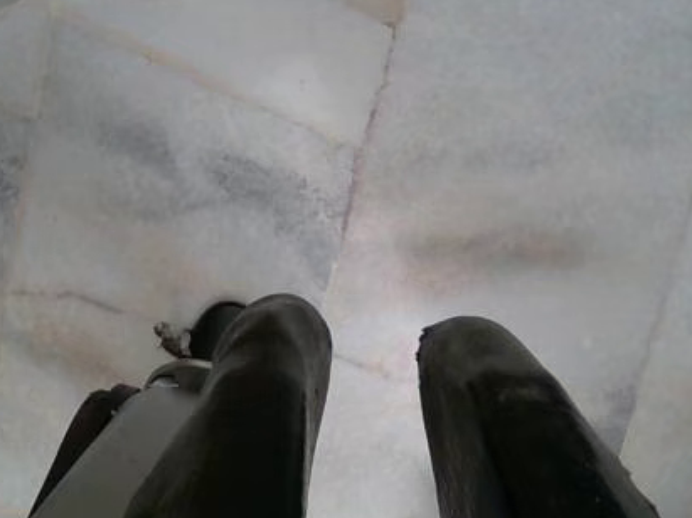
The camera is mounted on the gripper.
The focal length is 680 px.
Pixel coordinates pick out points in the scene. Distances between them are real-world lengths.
distance from pixel x=19, y=475 to pixel x=224, y=83 ... 41 cm
depth of pixel x=581, y=69 ... 66 cm
pixel x=196, y=207 depth ... 62 cm
pixel x=69, y=120 distance from viewpoint ... 61 cm
pixel x=196, y=207 to pixel x=69, y=120 dist ... 13 cm
depth at pixel x=179, y=194 ... 62 cm
depth of pixel x=19, y=475 ... 61 cm
